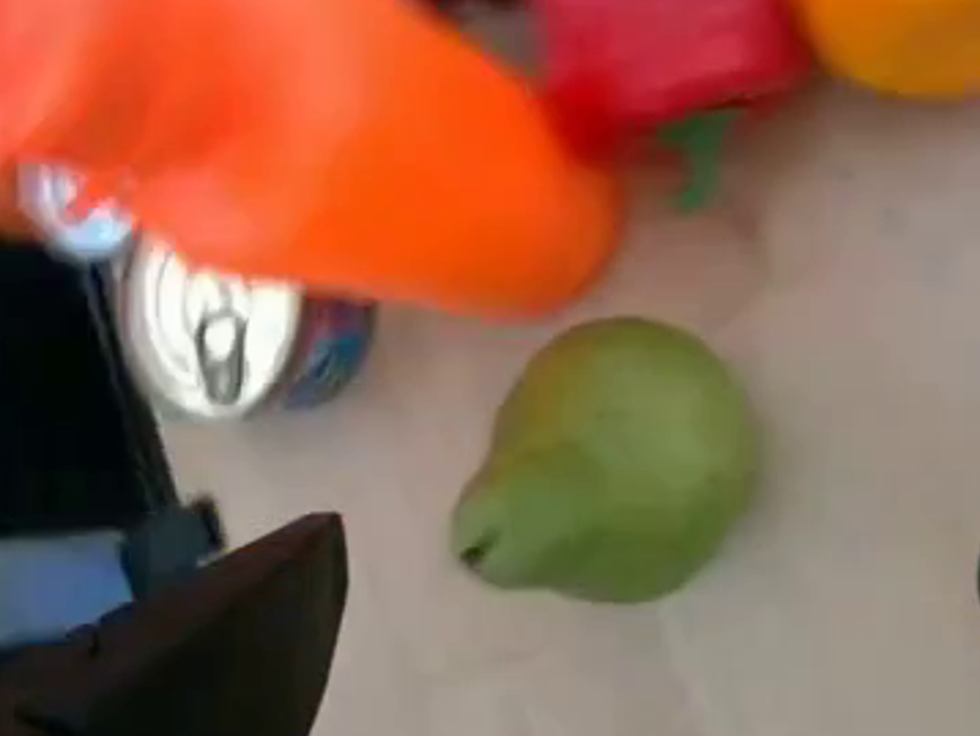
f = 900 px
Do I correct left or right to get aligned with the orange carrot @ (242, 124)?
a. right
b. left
b
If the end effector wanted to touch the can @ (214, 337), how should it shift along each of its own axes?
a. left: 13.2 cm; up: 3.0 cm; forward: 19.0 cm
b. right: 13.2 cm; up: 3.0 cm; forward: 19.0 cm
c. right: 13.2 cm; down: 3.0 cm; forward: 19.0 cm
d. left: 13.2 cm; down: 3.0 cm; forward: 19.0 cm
d
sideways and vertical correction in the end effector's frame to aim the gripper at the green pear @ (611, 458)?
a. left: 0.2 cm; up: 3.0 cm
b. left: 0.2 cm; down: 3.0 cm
b
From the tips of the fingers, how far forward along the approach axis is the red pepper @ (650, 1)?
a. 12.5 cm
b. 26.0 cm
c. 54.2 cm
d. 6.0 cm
a
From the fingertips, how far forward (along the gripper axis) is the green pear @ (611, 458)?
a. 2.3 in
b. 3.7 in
b
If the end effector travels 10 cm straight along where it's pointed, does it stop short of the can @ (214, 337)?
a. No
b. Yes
b
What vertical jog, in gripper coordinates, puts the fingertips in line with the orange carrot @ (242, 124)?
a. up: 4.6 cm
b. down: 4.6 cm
a
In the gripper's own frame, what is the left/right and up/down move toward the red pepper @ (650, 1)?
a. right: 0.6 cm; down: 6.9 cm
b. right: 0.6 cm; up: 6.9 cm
b
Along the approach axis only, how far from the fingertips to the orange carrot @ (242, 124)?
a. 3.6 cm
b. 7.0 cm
b
